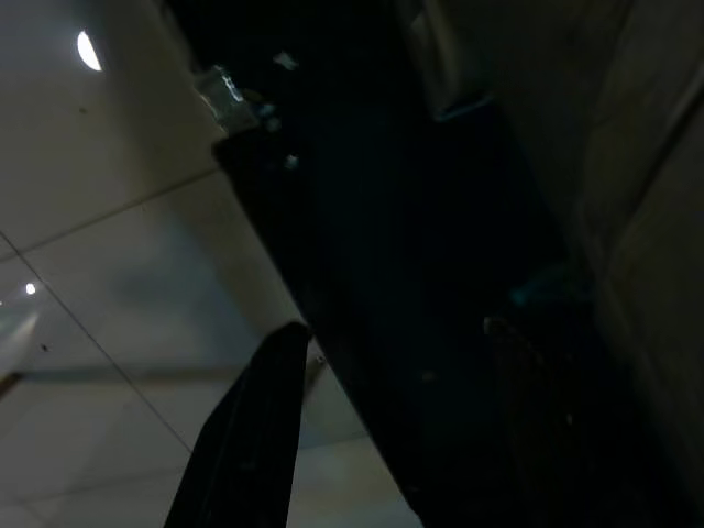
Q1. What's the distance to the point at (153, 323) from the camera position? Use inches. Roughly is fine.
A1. 35 in

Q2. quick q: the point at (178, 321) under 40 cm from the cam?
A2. No

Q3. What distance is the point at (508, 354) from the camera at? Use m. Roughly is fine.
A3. 0.10 m

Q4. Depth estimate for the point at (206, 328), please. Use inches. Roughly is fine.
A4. 35 in

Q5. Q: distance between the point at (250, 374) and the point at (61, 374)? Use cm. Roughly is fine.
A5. 104 cm

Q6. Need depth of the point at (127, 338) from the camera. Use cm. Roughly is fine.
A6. 89 cm

